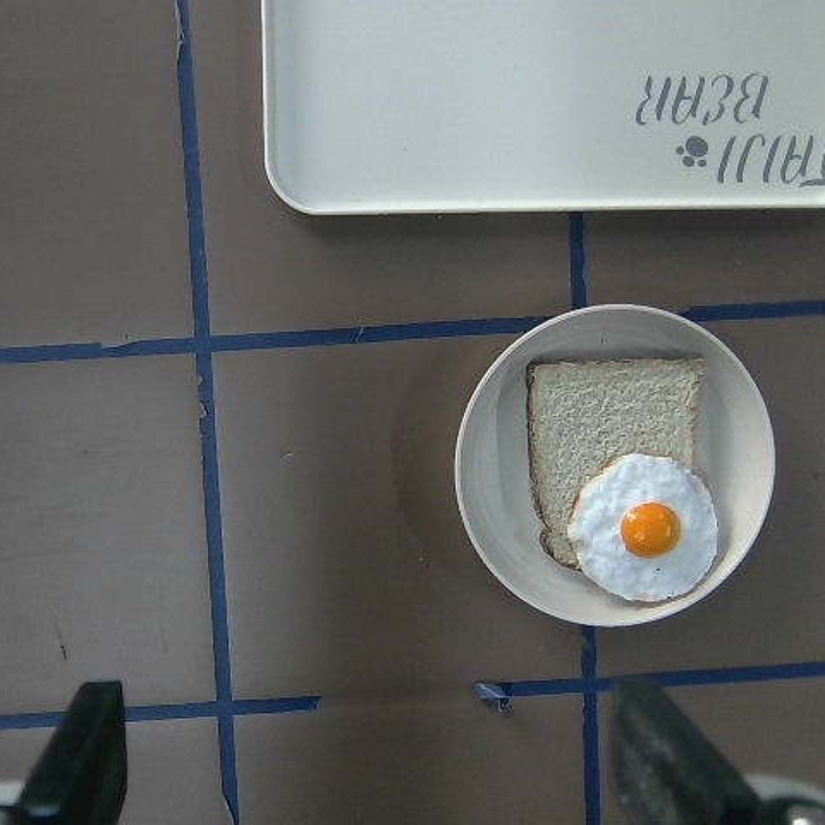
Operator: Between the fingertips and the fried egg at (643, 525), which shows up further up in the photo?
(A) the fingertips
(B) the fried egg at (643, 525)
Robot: (B)
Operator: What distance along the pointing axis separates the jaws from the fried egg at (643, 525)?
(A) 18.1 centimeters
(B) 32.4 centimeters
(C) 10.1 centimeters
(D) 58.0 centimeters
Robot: (B)
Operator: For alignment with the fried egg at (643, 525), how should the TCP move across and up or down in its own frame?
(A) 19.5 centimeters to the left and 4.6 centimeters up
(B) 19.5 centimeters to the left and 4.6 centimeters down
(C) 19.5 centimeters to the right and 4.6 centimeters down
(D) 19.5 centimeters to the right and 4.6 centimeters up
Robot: (C)
